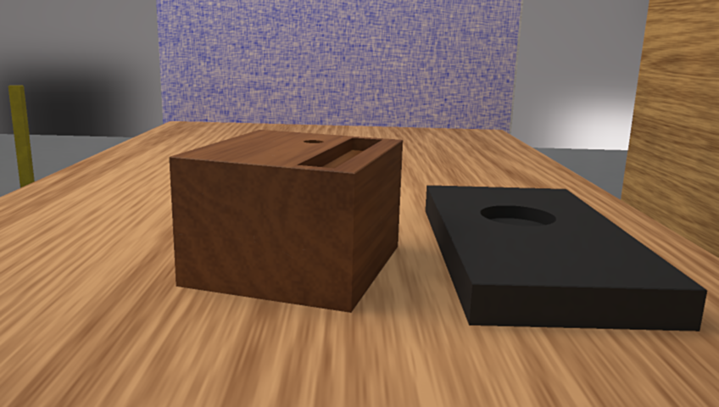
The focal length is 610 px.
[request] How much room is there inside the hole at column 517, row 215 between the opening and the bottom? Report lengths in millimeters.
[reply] 10
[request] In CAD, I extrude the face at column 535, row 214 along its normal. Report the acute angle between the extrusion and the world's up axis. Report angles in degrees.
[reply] 90
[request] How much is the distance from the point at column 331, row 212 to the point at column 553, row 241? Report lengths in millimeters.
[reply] 147
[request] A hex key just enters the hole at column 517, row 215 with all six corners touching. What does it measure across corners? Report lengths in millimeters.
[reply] 52
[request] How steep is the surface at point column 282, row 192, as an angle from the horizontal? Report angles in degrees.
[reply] 90
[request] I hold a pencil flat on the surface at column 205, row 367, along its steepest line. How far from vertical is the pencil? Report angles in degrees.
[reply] 90
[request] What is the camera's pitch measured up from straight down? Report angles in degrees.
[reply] 75
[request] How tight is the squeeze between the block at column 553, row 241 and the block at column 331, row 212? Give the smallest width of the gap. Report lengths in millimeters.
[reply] 28
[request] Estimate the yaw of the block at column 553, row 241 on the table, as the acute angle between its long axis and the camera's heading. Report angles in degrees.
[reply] 0
